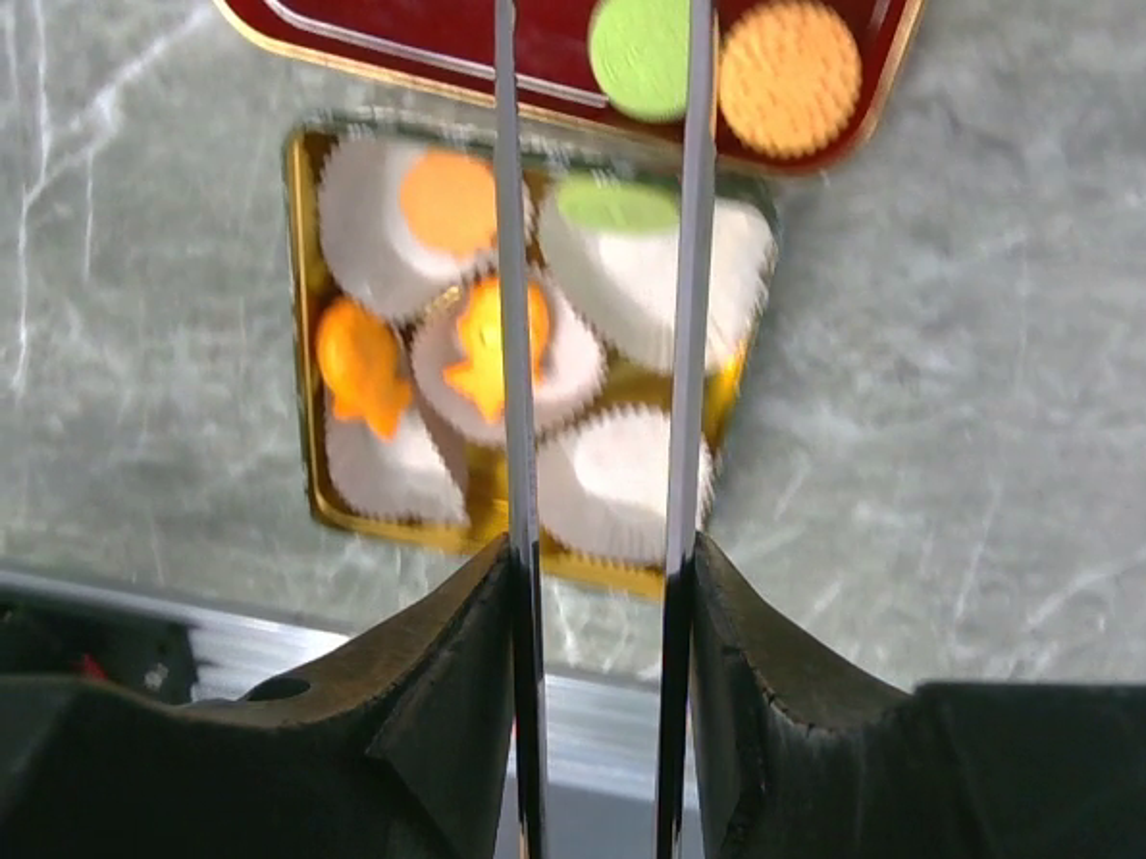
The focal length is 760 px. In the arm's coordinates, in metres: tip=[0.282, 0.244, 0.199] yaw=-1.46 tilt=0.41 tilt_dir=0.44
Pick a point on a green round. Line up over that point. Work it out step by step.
Green round: pixel (640, 37)
Where the gripper would land: (686, 291)
Gap right in the image ≈ -0.017 m
Gap up in the image ≈ 0.092 m
Image right, in the arm's axes = (cos(yaw), sin(yaw)) = (cos(-1.46), sin(-1.46)) = (0.111, -0.994)
Image up, in the arm's axes = (-sin(yaw), cos(yaw)) = (0.994, 0.111)
Move = gap right × image right + gap up × image up = -0.017 × (0.111, -0.994) + 0.092 × (0.994, 0.111) = (0.090, 0.027) m
Goal = tip + move = (0.282, 0.244) + (0.090, 0.027) = (0.372, 0.271) m
Distance to move = √(0.090² + 0.027²) = 0.094 m
Lined up to begin with (within 0.02 m)? 0.094 ≥ 0.02, so no
